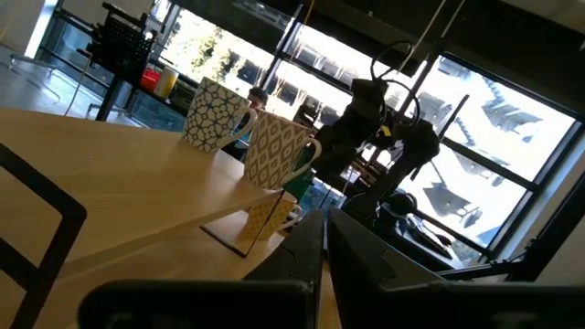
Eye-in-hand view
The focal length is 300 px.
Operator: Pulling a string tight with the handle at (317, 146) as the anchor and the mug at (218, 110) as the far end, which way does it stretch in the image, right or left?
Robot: Left
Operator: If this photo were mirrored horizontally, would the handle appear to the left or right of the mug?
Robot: Left
